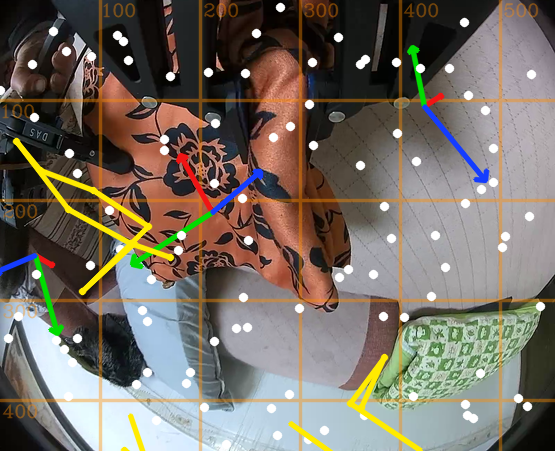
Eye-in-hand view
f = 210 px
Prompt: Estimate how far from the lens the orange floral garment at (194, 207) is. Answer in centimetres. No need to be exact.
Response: approximately 19 centimetres

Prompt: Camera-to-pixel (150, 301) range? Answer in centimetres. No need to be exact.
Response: approximately 50 centimetres

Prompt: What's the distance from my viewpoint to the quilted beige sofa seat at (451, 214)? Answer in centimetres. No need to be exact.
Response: approximately 25 centimetres

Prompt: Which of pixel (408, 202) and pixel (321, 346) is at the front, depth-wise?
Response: pixel (408, 202)

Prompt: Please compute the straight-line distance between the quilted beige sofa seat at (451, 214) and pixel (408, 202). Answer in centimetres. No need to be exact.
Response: approximately 8 centimetres

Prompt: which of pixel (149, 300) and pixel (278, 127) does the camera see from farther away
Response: pixel (149, 300)

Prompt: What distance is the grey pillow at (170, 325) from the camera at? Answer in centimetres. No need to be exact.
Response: approximately 46 centimetres

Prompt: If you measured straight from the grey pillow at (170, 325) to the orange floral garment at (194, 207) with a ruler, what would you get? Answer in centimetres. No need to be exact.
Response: approximately 45 centimetres

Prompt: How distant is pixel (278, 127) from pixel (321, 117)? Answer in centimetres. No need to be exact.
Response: approximately 2 centimetres

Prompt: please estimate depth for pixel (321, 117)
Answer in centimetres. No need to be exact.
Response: approximately 8 centimetres

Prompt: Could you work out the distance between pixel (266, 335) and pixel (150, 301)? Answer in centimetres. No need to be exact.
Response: approximately 34 centimetres

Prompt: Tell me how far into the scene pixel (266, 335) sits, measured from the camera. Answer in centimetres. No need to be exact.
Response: approximately 50 centimetres

